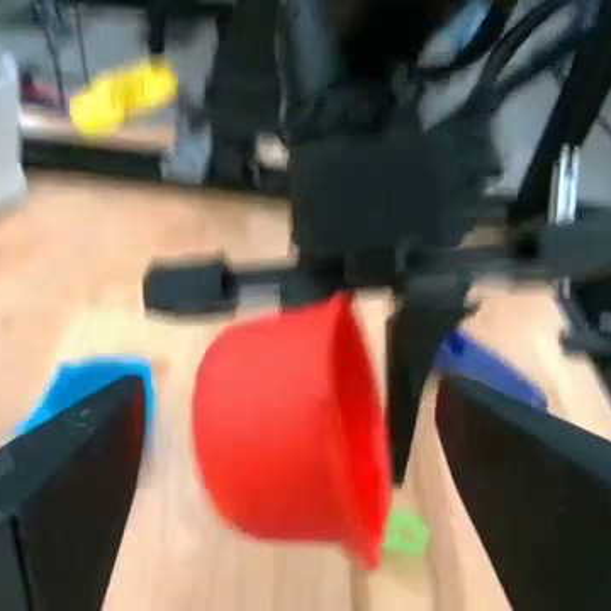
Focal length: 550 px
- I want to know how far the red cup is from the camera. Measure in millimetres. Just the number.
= 146
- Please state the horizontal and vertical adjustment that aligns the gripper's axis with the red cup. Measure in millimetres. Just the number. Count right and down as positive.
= [4, 24]
